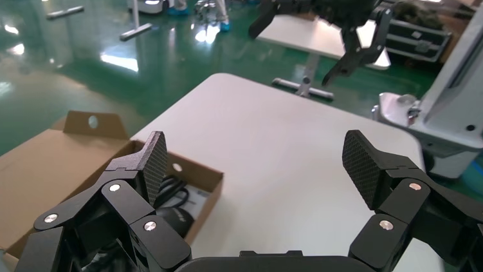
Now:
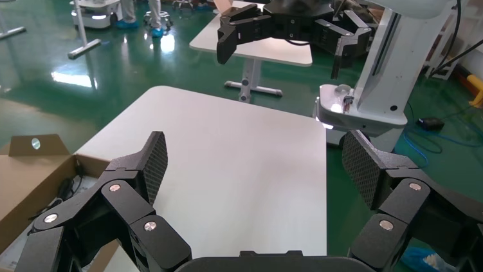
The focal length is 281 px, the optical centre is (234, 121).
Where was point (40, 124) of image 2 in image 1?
[87, 102]
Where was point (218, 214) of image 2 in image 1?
[300, 238]
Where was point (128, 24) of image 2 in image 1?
[179, 11]
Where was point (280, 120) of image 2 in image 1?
[362, 128]
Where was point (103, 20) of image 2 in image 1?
[156, 6]
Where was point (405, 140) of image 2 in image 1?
[475, 166]
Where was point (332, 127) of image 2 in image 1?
hidden
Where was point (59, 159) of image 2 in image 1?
[117, 143]
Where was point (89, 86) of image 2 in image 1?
[135, 69]
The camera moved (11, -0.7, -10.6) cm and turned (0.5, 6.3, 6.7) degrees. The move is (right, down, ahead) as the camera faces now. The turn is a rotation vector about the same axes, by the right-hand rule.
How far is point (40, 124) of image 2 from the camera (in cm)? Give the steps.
Same point in image 1: (87, 102)
Lens distortion: small
Corrected for the turn = (87, 102) rotated by (-0.5, -6.3, -6.7) degrees = (44, 124)
Disparity in x = 44 - 40 = 4 px, too small to triangulate
Depth ~ 201.0 cm
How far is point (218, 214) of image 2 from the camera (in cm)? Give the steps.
Same point in image 1: (300, 238)
Lens distortion: small
Corrected for the turn = (300, 238) rotated by (-0.5, -6.3, -6.7) degrees = (281, 232)
Disparity in x = 281 - 218 = 63 px
Pixels from centre = 281 - 234 = 47 px
Depth = (focal length * move right - pixels from centre * move ahead) / disparity = (281 * 11 - 47 * (-10.6)) / 63 = (3091 - (-498.2)) / 63 = 3589.2 / 63 = 57.0 cm
